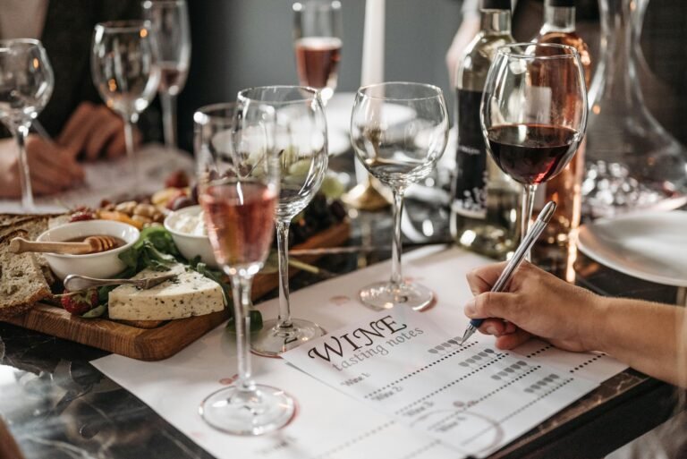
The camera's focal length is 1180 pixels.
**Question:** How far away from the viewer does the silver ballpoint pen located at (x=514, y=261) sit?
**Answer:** Approx. 896 mm

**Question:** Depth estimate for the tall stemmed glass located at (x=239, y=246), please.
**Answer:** Approx. 750 mm

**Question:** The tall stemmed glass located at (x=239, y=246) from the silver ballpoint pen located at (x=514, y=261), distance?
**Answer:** Approx. 244 mm

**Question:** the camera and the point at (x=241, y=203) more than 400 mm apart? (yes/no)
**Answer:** Yes

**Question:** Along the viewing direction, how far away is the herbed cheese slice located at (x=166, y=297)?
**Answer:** Approx. 904 mm

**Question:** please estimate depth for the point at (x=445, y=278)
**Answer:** Approx. 1041 mm

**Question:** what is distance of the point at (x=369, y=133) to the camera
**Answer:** Approx. 934 mm

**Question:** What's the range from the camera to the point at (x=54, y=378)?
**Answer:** Approx. 862 mm

